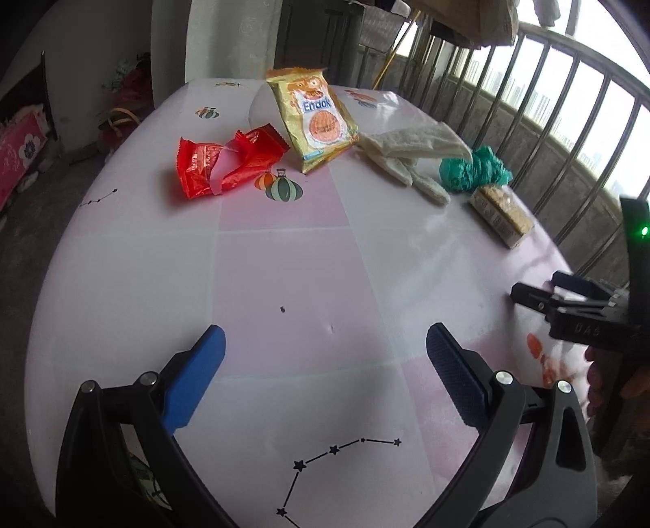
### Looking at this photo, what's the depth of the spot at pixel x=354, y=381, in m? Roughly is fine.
Roughly 0.12 m.

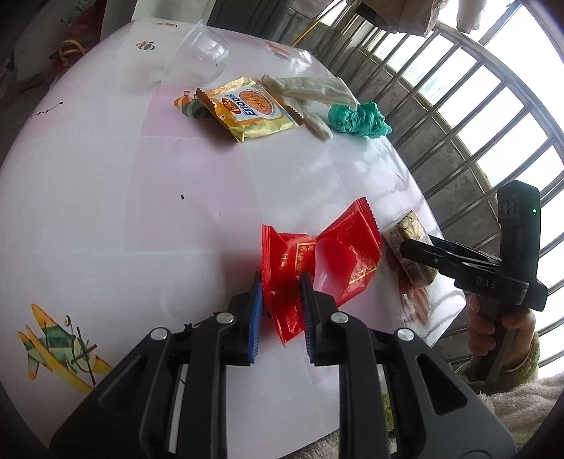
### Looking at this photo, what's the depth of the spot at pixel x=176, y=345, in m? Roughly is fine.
Roughly 0.06 m.

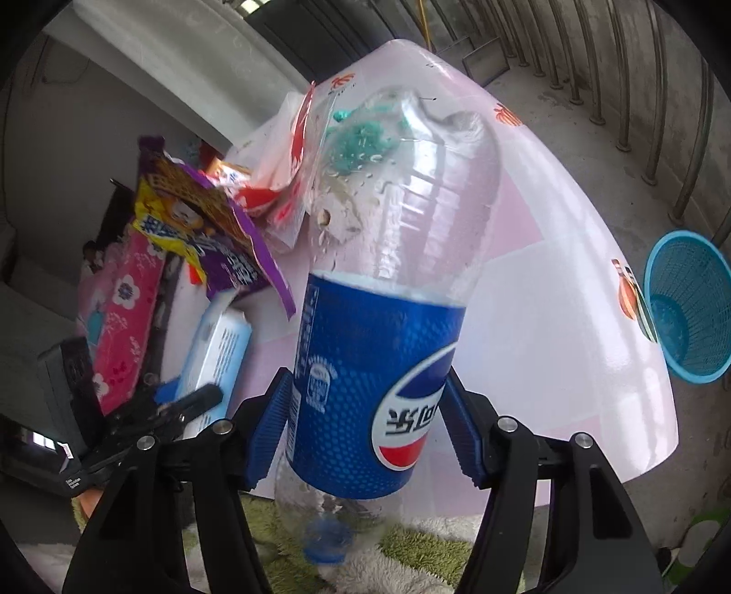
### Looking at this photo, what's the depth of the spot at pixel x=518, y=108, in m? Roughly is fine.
Roughly 0.77 m.

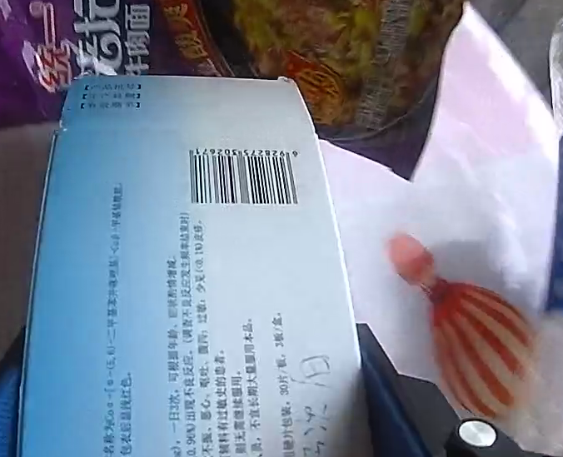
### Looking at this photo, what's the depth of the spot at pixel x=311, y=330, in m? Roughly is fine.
Roughly 0.11 m.

